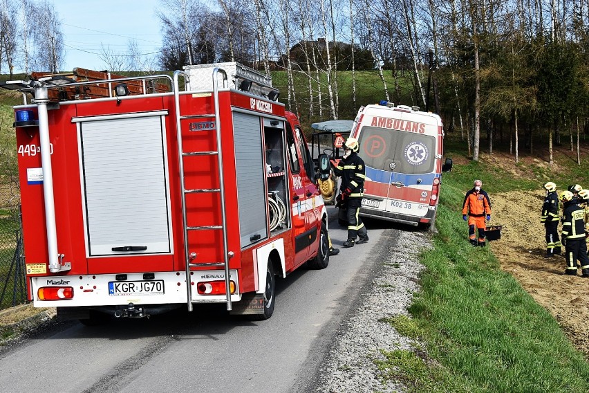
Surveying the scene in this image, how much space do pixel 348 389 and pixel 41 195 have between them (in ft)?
12.3

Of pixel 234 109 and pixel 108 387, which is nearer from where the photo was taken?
pixel 108 387

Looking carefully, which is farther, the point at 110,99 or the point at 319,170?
the point at 319,170

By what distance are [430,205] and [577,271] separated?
375cm

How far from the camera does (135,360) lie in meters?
6.30

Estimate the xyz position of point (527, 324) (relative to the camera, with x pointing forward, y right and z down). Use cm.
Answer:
(909, 329, 181)

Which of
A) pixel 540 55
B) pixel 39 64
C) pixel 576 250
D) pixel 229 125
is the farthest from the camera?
pixel 39 64

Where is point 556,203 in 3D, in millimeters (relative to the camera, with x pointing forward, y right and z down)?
(15875, 6459, 162)

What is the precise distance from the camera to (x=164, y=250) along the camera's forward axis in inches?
262

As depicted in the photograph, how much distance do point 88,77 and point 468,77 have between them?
1255 inches

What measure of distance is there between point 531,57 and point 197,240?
37.5 metres

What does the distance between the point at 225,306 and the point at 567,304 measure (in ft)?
22.6

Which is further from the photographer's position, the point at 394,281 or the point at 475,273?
the point at 475,273

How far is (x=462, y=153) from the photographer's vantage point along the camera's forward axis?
38969 mm

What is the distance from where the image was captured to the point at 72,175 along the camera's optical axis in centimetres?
667

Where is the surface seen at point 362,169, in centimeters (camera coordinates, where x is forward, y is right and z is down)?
(1238, 131, -53)

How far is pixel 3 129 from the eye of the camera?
3428 centimetres

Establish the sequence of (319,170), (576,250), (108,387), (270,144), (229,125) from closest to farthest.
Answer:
(108,387)
(229,125)
(270,144)
(319,170)
(576,250)

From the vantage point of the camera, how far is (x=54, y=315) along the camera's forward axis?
830 centimetres

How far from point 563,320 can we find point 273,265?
540cm

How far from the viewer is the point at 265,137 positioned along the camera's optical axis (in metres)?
8.02

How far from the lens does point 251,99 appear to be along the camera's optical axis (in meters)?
7.23

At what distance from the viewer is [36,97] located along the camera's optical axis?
6430 mm
